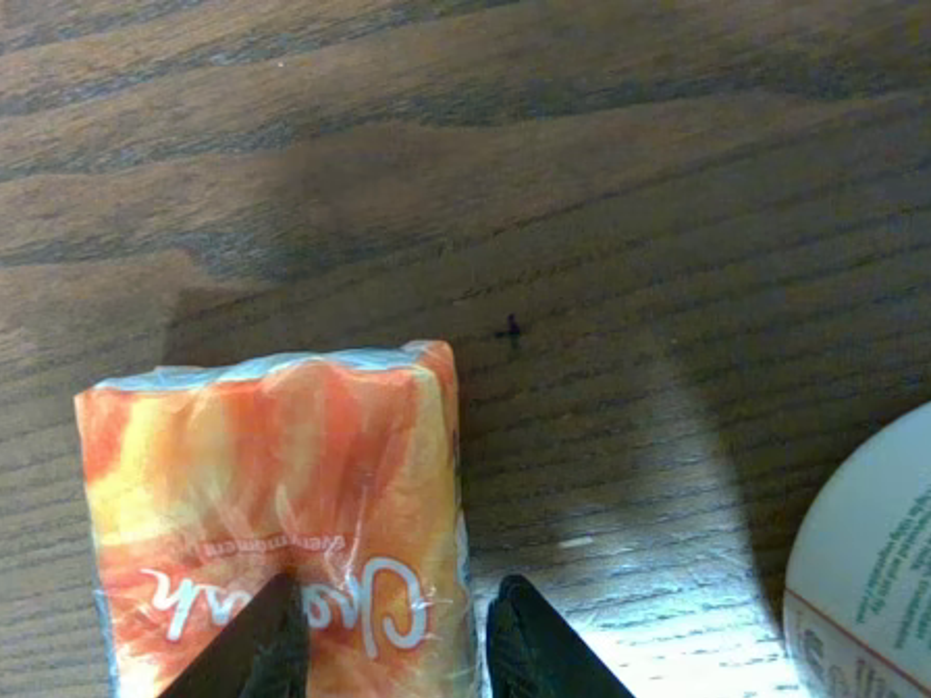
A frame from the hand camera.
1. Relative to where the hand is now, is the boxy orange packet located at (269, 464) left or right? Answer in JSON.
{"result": "left"}
